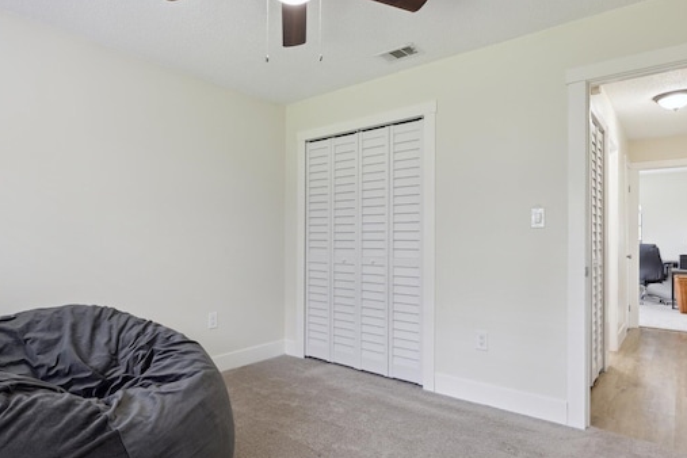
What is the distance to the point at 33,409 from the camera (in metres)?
1.31

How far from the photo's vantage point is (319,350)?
3.98 m

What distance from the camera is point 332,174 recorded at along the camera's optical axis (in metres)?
3.95

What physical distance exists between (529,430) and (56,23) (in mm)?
3605

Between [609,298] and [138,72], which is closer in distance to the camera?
[138,72]

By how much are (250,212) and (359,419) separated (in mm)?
2000

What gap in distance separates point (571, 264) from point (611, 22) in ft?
4.42

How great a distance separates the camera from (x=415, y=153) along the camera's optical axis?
3.43 meters

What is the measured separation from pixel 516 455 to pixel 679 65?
7.02 feet

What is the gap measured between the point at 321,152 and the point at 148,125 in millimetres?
1480

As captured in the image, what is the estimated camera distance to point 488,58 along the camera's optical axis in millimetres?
3073

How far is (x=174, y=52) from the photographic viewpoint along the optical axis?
3.00 metres

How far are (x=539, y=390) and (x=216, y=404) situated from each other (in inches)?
78.4

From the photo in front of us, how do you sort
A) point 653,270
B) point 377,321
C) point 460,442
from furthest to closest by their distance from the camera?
point 653,270 > point 377,321 > point 460,442

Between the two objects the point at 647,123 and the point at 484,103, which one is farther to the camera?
the point at 647,123

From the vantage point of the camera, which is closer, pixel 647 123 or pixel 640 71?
pixel 640 71

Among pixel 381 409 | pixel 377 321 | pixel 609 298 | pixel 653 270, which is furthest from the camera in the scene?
pixel 653 270

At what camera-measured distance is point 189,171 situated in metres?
3.42

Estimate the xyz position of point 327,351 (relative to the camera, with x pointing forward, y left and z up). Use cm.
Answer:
(392, 15, -107)

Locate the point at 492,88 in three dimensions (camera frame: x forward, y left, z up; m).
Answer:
(3.05, -0.96, 0.91)

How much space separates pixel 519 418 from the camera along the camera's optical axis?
9.07ft

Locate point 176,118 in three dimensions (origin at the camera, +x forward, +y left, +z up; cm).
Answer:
(335, 125, 83)

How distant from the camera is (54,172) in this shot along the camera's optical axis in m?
2.67
